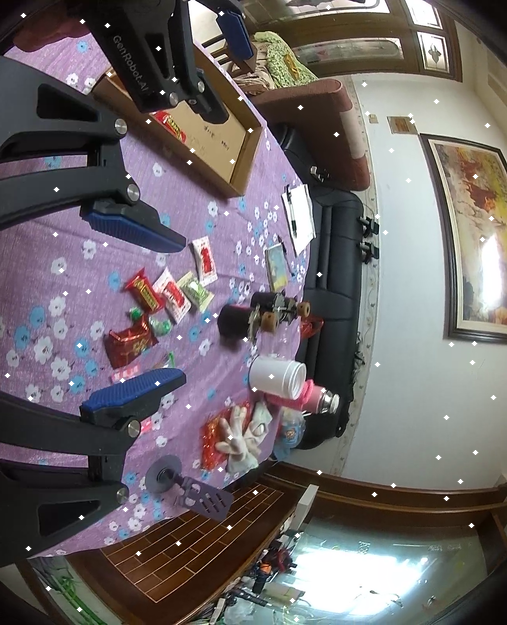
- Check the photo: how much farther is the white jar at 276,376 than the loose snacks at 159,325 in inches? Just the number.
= 7.6
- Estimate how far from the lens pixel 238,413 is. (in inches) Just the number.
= 17.8
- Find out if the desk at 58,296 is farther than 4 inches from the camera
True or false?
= True.
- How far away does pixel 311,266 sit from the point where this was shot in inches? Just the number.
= 56.6
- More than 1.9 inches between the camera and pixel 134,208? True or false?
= True.
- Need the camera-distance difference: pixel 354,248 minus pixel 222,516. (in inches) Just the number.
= 47.3
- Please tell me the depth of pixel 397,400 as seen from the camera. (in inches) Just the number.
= 53.5
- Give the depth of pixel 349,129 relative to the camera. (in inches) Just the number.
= 41.2
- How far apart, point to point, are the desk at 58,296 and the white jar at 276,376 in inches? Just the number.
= 16.3
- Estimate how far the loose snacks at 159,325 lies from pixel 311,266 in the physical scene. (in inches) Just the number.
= 51.2
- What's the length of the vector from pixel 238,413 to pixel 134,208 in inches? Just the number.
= 17.7
